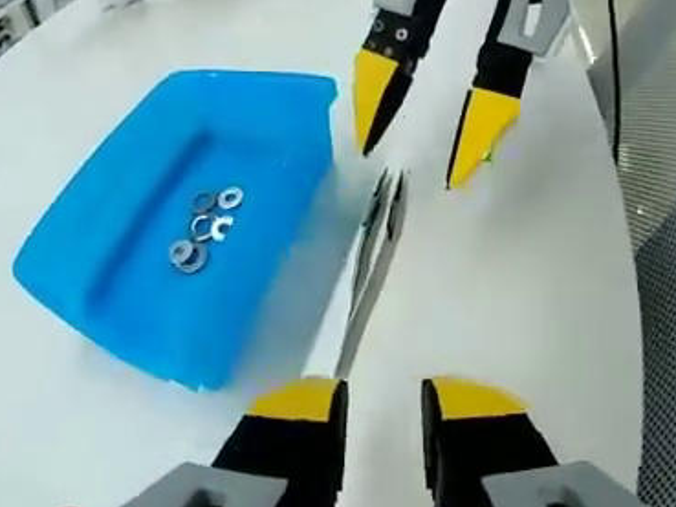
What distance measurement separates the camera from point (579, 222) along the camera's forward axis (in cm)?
18.5

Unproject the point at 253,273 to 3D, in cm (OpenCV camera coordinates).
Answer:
(-3.7, 0.9, 16.7)

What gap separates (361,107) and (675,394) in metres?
0.23

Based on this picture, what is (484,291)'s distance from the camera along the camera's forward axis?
172 mm

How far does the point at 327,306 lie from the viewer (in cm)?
17.9

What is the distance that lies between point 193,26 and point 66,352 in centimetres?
40.5

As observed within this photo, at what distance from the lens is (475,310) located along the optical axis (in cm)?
16.8

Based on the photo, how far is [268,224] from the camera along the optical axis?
6.70 inches

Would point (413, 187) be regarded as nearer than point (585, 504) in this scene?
No

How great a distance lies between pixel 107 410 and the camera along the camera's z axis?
156mm

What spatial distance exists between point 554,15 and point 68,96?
0.48 m

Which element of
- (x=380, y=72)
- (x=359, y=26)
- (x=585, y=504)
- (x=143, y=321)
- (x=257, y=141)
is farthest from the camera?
(x=359, y=26)

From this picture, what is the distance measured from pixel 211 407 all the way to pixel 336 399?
85 mm

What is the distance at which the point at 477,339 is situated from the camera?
0.16 metres

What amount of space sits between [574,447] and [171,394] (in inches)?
6.99

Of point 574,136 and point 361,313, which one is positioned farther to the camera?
point 574,136

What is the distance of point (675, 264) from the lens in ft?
0.58

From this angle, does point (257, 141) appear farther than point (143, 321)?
Yes

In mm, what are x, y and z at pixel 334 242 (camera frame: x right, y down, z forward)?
(-2, -6, 198)

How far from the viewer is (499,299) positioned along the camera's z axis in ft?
0.56

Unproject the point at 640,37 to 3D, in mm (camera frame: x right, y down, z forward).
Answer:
(258, -179, 216)

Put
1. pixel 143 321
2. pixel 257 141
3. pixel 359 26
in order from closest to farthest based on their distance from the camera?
pixel 143 321 → pixel 257 141 → pixel 359 26

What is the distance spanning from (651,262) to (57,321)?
37.8cm
